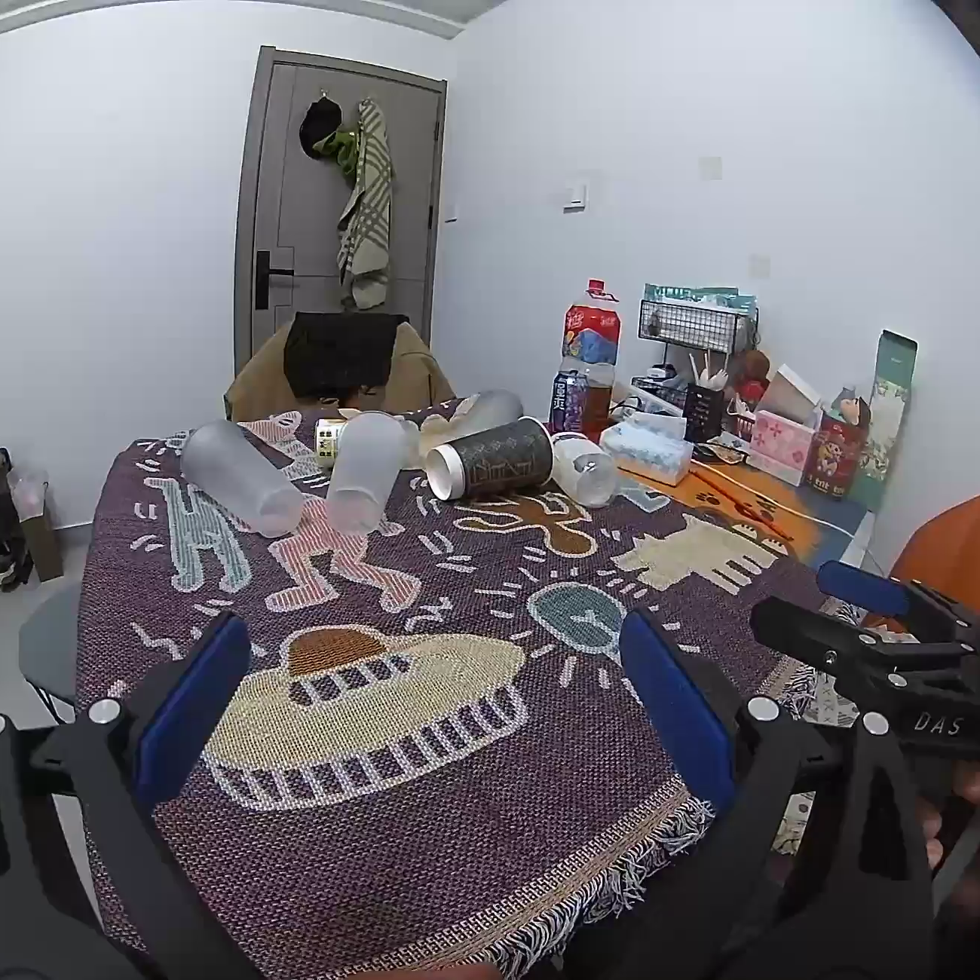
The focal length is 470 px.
Which border of the frame, left or right, lies nearest the tissue box at (778,440)?
[a] left
[b] right
=> [b] right
To back away from the tissue box at (778,440), should the gripper move toward the left or right side of the image?
[a] right
[b] left
=> [b] left
